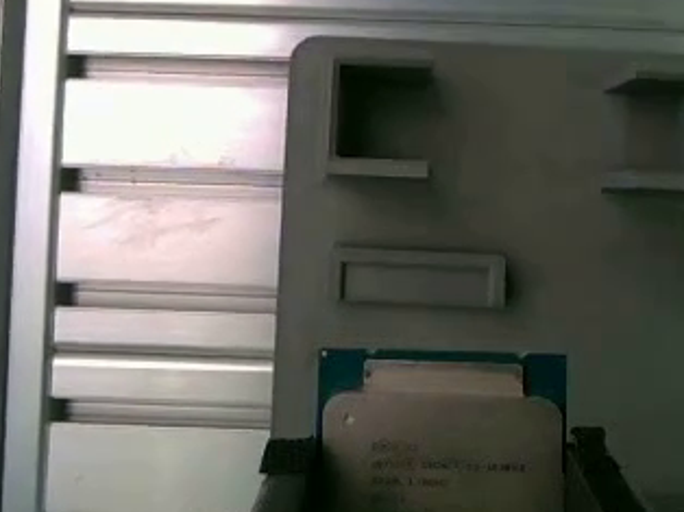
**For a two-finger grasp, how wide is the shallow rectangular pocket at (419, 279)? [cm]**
The shallow rectangular pocket at (419, 279): about 1.8 cm.

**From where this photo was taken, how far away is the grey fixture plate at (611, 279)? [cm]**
Somewhere near 29.5 cm.

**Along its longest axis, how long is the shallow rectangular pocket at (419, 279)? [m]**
0.055 m.

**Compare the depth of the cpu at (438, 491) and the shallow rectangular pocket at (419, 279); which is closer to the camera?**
Looks like the cpu.

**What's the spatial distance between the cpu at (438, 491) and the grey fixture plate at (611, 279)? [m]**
Roughly 0.159 m in a straight line.

